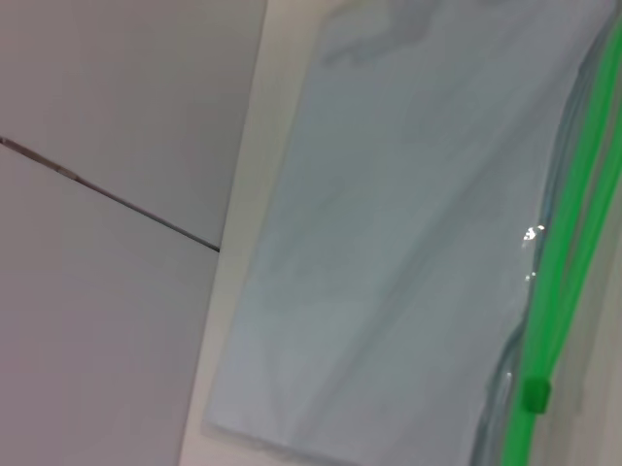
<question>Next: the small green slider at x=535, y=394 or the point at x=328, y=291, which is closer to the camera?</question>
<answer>the small green slider at x=535, y=394</answer>
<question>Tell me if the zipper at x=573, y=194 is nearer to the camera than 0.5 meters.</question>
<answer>yes</answer>
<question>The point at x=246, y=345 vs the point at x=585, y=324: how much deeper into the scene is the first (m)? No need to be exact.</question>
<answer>0.14 meters</answer>
